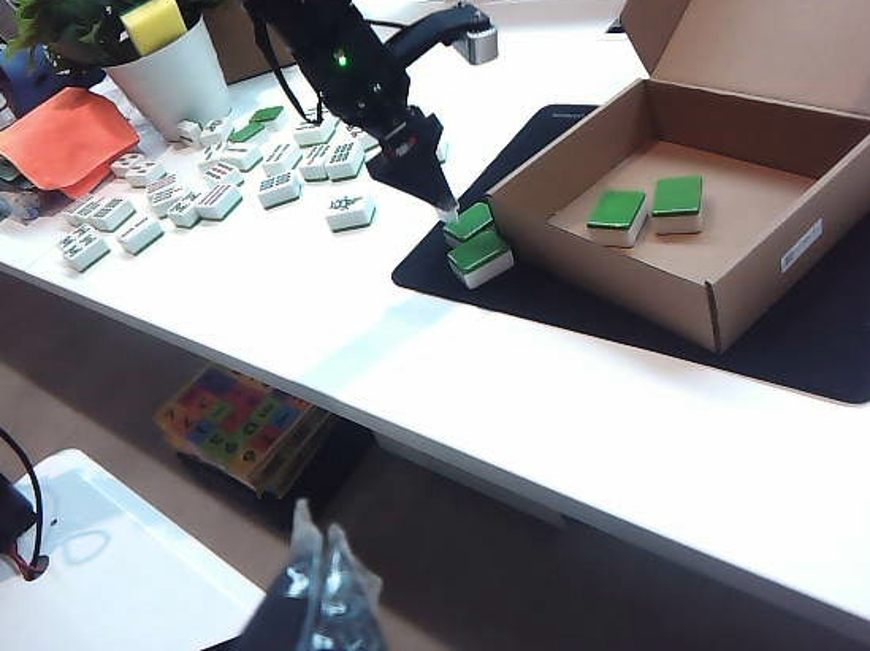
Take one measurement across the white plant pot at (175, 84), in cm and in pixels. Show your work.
True size: about 13.7 cm
Edge pixels: (136, 107), (219, 64)
Apparent size = sqrt((219 - 136)^2 + (107 - 64)^2) = 93 px
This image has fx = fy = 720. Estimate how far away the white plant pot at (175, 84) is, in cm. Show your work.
Depth = focal length * true size / apparent size = 720 * 13.7 / 93 = 106.1 cm
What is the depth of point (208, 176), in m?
0.907
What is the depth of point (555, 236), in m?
0.521
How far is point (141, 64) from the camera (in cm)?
100.3
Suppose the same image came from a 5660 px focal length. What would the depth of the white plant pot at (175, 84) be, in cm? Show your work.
Depth = focal length * true size / apparent size = 5660 * 13.7 / 93 = 833.8 cm
